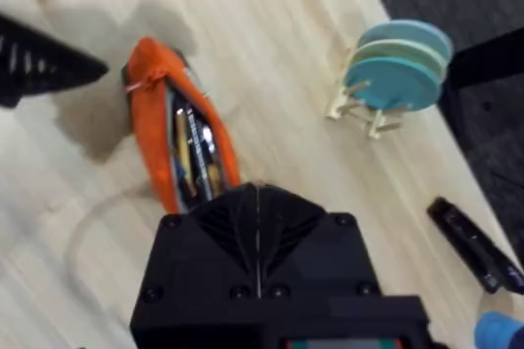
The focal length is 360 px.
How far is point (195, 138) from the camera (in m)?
0.406
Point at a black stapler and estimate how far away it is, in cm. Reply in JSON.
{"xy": [474, 246], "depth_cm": 52.1}
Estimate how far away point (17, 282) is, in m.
0.393
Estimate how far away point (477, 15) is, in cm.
165.8
